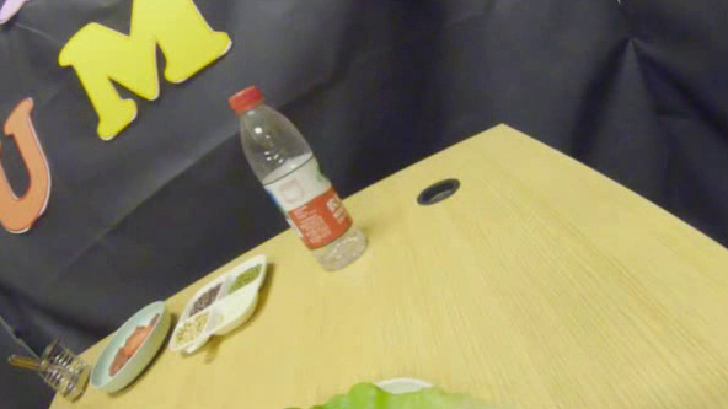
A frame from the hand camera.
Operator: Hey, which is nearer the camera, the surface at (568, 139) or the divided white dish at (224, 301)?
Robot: the divided white dish at (224, 301)
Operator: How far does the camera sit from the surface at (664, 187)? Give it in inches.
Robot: Estimated at 28.3in.
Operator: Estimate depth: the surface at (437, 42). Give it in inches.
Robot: Around 27.3in.
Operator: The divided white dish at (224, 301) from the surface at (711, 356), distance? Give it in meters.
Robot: They're about 0.507m apart.
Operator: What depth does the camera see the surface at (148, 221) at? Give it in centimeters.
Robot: Looks like 77.4cm.
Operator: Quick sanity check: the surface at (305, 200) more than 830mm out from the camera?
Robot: nope
